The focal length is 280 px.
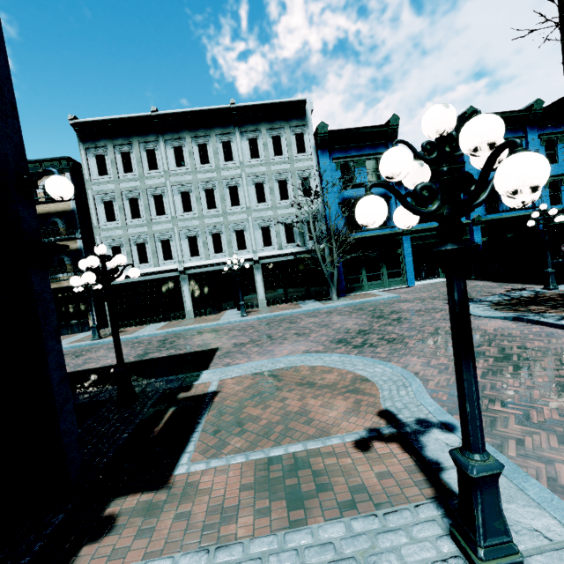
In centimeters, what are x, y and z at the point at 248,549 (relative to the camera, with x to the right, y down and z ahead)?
(-32, 257, 271)

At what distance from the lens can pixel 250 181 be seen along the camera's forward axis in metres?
19.3

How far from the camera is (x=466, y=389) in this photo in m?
2.26

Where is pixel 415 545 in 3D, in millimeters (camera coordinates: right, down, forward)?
(1199, 2363, 2533)

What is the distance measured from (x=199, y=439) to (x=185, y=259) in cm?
1581

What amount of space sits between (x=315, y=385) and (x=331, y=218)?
1472cm

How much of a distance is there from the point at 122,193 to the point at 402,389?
20.0 m

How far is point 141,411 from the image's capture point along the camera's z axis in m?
6.04

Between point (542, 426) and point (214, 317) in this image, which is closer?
point (542, 426)

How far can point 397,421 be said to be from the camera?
439 centimetres

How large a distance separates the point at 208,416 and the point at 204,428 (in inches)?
16.6

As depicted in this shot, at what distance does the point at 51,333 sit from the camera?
12.6 ft

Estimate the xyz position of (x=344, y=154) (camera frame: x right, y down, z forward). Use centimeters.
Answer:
(424, -870, 1927)

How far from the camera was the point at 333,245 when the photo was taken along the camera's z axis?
17516mm

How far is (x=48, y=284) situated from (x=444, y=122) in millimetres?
4957

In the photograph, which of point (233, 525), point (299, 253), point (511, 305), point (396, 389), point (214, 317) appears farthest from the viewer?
point (299, 253)

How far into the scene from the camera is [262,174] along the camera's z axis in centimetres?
1916

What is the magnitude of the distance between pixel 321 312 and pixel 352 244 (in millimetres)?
6502

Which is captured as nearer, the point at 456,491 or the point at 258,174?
the point at 456,491

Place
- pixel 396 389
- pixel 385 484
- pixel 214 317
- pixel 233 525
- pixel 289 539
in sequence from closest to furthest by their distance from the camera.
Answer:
1. pixel 289 539
2. pixel 233 525
3. pixel 385 484
4. pixel 396 389
5. pixel 214 317

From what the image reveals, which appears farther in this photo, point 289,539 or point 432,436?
point 432,436

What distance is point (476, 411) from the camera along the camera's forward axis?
2.25 m

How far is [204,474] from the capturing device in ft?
12.7
